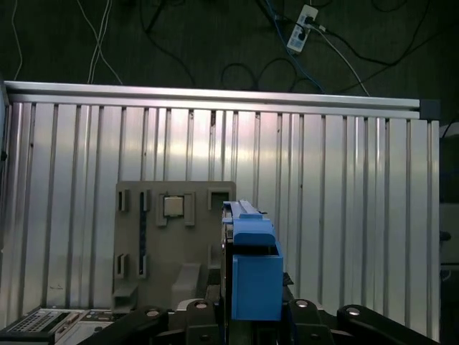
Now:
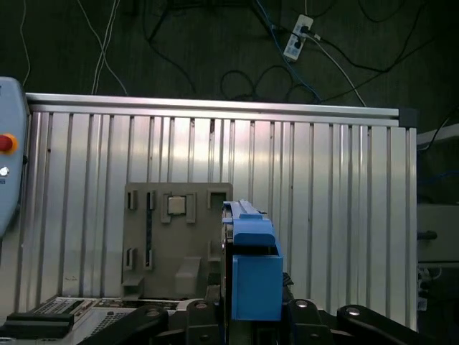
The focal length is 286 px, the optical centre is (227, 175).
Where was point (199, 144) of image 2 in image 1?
[199, 138]
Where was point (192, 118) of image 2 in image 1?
[191, 110]
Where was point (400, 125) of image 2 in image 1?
[421, 117]
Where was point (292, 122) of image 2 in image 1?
[301, 114]
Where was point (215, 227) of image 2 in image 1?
[216, 231]
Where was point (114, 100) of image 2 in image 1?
[104, 90]
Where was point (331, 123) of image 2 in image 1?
[345, 116]
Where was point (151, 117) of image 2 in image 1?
[145, 108]
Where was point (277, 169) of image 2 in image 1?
[285, 166]
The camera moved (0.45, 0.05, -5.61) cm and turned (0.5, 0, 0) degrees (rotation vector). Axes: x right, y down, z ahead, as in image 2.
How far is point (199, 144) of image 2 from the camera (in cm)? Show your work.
Same point in image 1: (199, 138)
Lens distortion: small
Without the rotation = (199, 138) rotated by (-0.5, 0, 0) degrees = (199, 141)
Disparity in y = 141 − 144 = -3 px, too small to triangulate
Depth ≈ 56.3 cm
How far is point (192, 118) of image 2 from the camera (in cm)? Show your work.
Same point in image 1: (191, 110)
Lens distortion: small
Without the rotation = (191, 110) rotated by (-0.5, 0, 0) degrees = (191, 113)
Disparity in y = 113 − 118 = -5 px, too small to triangulate
Depth ≈ 56.9 cm
